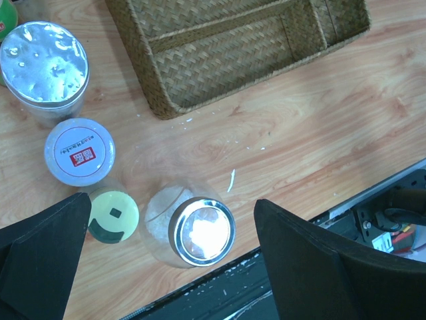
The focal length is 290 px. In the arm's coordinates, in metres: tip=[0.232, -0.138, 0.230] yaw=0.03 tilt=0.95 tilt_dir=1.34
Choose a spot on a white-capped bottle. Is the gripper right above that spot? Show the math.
White-capped bottle: pixel (79, 151)
Spot straight below the gripper: (116, 183)
Offset right in the picture ≈ -0.043 m
Offset up in the picture ≈ 0.030 m
Picture right, in the arm's axes = (cos(yaw), sin(yaw)) = (cos(0.03), sin(0.03)) = (1.000, 0.030)
Picture up, in the arm's axes = (-sin(yaw), cos(yaw)) = (-0.030, 1.000)
Move = offset right × picture right + offset up × picture up = -0.043 × (1.000, 0.030) + 0.030 × (-0.030, 1.000) = (-0.044, 0.029) m
Target = tip + move = (0.232, -0.138) + (-0.044, 0.029) = (0.188, -0.109) m
Distance to move = √((-0.044)² + 0.029²) = 0.053 m
Lined up (within 0.02 m)? 0.053 ≥ 0.02, so no
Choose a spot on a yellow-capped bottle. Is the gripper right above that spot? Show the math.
Yellow-capped bottle: pixel (113, 215)
Spot straight below the gripper: (116, 183)
Offset right in the picture ≈ -0.013 m
Offset up in the picture ≈ -0.026 m
Picture right, in the arm's axes = (cos(yaw), sin(yaw)) = (cos(0.03), sin(0.03)) = (1.000, 0.030)
Picture up, in the arm's axes = (-sin(yaw), cos(yaw)) = (-0.030, 1.000)
Move = offset right × picture right + offset up × picture up = -0.013 × (1.000, 0.030) + (-0.026) × (-0.030, 1.000) = (-0.012, -0.026) m
Target = tip + move = (0.232, -0.138) + (-0.012, -0.026) = (0.220, -0.164) m
Distance to move = √((-0.012)² + (-0.026)²) = 0.029 m
Lined up (within 0.02 m)? 0.029 ≥ 0.02, so no
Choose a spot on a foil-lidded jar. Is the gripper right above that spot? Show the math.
Foil-lidded jar: pixel (44, 62)
Spot straight below the gripper: (116, 183)
Offset right in the picture ≈ -0.068 m
Offset up in the picture ≈ 0.085 m
Picture right, in the arm's axes = (cos(yaw), sin(yaw)) = (cos(0.03), sin(0.03)) = (1.000, 0.030)
Picture up, in the arm's axes = (-sin(yaw), cos(yaw)) = (-0.030, 1.000)
Move = offset right × picture right + offset up × picture up = -0.068 × (1.000, 0.030) + 0.085 × (-0.030, 1.000) = (-0.071, 0.083) m
Target = tip + move = (0.232, -0.138) + (-0.071, 0.083) = (0.161, -0.055) m
Distance to move = √((-0.071)² + 0.083²) = 0.109 m
Lined up (within 0.02 m)? 0.109 ≥ 0.02, so no
